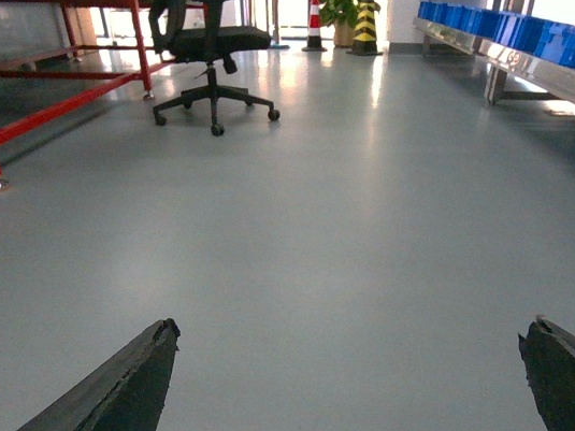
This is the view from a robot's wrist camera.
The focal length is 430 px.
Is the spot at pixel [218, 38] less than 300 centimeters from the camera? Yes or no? yes
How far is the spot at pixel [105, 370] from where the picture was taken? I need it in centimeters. approx. 8.2 centimeters
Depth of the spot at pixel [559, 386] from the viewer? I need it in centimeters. approx. 8.2 centimeters
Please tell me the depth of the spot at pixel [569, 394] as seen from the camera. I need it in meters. approx. 0.079 meters
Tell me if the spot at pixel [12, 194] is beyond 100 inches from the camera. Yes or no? no
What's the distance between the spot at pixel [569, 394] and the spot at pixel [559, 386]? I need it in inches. approx. 0.1 inches
